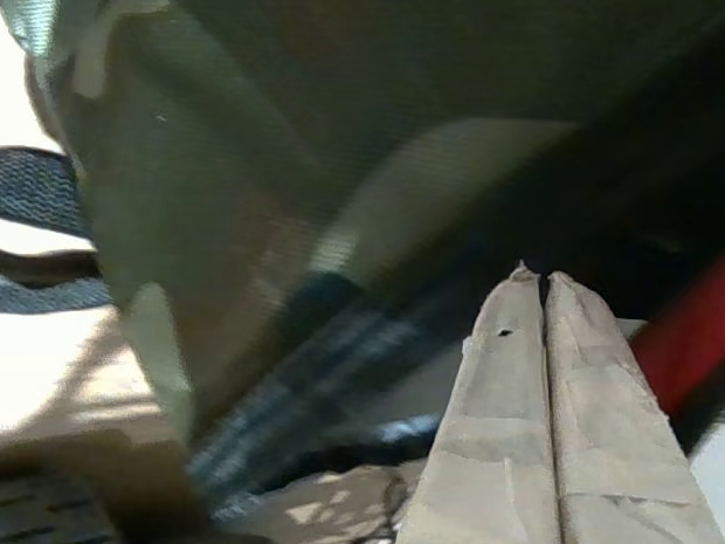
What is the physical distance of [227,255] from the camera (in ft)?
0.597

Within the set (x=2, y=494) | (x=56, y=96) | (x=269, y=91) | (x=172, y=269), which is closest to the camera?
(x=269, y=91)

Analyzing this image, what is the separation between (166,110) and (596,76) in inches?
4.48

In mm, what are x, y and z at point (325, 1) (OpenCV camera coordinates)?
(-7, -52, 154)

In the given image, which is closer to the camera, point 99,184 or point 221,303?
point 221,303

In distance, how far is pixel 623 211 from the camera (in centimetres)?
12.7

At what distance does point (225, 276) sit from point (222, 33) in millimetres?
54

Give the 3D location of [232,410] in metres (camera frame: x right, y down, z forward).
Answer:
(-0.031, 0.033, 0.185)

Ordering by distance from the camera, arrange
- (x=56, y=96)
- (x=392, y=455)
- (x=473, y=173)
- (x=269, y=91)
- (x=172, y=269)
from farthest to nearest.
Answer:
1. (x=392, y=455)
2. (x=56, y=96)
3. (x=172, y=269)
4. (x=269, y=91)
5. (x=473, y=173)

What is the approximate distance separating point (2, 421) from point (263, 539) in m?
0.279

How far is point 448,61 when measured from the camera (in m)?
0.135

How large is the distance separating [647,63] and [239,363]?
11.3 cm

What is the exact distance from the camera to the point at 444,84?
136mm

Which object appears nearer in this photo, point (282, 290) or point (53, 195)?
point (282, 290)

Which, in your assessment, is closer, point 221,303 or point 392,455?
point 221,303

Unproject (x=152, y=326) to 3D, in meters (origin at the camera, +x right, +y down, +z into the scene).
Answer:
(-0.054, 0.015, 0.208)

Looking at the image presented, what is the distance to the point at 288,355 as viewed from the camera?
17.0 cm

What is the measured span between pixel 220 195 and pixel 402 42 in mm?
62

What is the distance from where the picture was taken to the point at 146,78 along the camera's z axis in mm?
199

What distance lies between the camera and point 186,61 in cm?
18.7

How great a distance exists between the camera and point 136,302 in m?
0.213

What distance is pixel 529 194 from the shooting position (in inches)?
5.04
